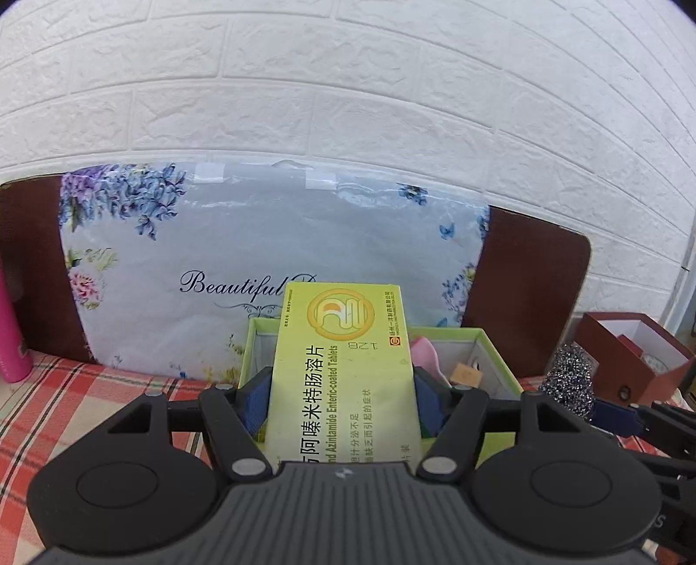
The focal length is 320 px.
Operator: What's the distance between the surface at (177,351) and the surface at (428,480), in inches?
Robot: Straight line: 14.5in.
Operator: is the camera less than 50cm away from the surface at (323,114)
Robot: yes
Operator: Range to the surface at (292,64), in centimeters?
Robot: 25.4cm, roughly.
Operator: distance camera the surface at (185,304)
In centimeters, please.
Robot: About 32.5cm.
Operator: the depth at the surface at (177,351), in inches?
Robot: About 13.9in.
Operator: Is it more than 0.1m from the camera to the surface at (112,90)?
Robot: yes
